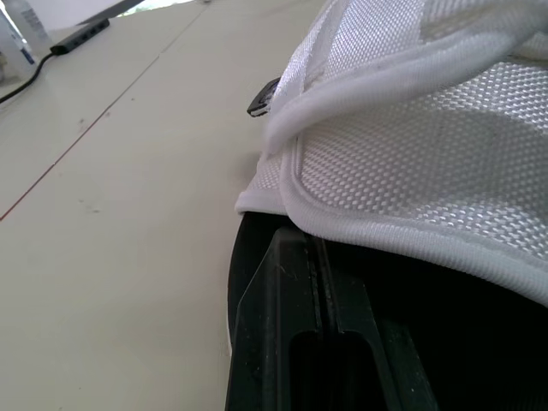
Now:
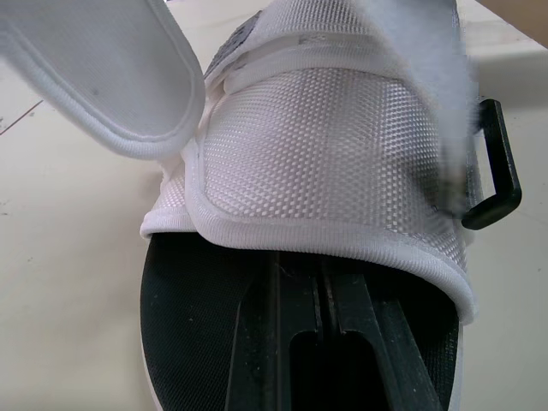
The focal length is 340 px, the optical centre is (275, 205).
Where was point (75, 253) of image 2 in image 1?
[165, 241]
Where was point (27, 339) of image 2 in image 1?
[133, 320]
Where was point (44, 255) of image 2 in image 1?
[137, 243]
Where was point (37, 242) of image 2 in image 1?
[128, 231]
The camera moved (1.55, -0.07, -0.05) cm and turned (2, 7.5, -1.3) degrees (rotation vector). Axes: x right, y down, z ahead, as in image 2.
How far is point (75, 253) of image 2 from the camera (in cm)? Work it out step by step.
Match in image 1: (165, 241)
Lens distortion: small
Without the rotation = (165, 241) rotated by (-2, -7.5, 1.3) degrees = (112, 252)
Parallax in x = 112 - 75 = 37 px
Pixels from centre = 112 - 275 = -163 px
Depth = (focal length * move right - pixels from centre * move ahead) / parallax = (340 * 1.55 - (-163) * (-0.05)) / 37 = (527 - 8.15) / 37 = 518.85 / 37 = 14.0 cm
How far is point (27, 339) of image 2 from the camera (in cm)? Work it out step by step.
Match in image 1: (133, 320)
Lens distortion: small
Without the rotation = (133, 320) rotated by (-2, -7.5, 1.3) degrees = (72, 338)
Parallax in x = 72 - 27 = 45 px
Pixels from centre = 72 - 275 = -203 px
Depth = (focal length * move right - pixels from centre * move ahead) / parallax = (340 * 1.55 - (-203) * (-0.05)) / 45 = (527 - 10.15) / 45 = 516.85 / 45 = 11.5 cm
